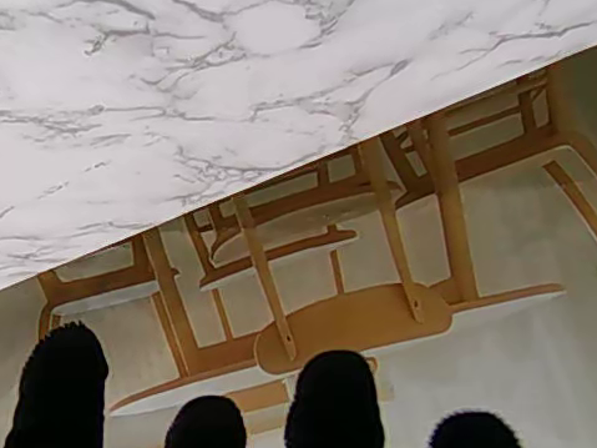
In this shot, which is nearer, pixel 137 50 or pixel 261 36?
pixel 137 50

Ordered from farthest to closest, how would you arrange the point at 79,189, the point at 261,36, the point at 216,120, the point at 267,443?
the point at 267,443 > the point at 79,189 > the point at 216,120 > the point at 261,36

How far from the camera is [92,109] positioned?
312 millimetres

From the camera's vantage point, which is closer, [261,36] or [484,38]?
[261,36]

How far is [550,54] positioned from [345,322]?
0.298 meters

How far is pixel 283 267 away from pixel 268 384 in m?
0.115

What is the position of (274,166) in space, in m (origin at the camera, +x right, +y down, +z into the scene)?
(-0.018, -0.037, 0.477)

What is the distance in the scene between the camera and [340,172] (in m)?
0.686

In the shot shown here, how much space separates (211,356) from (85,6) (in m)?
0.459

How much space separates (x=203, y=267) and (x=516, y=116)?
315 mm

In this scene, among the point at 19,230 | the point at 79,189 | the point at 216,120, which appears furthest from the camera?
the point at 19,230

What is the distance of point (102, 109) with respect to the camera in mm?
316

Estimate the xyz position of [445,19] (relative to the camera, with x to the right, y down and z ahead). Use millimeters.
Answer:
(63, -91, 350)

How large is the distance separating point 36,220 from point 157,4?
217 mm

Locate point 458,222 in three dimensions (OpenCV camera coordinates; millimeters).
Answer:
(140, 3, 669)

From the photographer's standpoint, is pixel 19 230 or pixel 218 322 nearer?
pixel 19 230

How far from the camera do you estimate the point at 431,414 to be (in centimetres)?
61.5

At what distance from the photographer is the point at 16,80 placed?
0.268 metres

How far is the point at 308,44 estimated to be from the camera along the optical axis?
0.325 meters

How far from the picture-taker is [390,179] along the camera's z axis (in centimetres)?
68.3

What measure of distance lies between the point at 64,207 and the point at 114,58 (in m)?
0.170

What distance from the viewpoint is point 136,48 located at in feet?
0.913

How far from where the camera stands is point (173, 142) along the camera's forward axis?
1.255 ft
